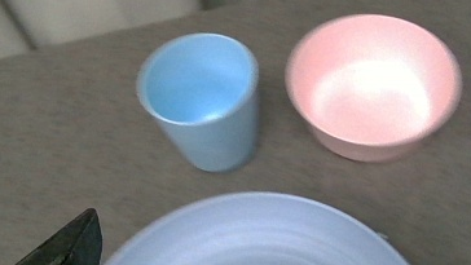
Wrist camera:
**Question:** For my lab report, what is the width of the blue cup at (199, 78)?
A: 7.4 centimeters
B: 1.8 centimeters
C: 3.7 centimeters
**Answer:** A: 7.4 centimeters

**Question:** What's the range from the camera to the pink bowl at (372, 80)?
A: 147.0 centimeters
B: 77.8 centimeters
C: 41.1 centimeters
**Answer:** C: 41.1 centimeters

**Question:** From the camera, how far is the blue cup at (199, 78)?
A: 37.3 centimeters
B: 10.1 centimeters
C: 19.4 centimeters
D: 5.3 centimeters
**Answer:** A: 37.3 centimeters

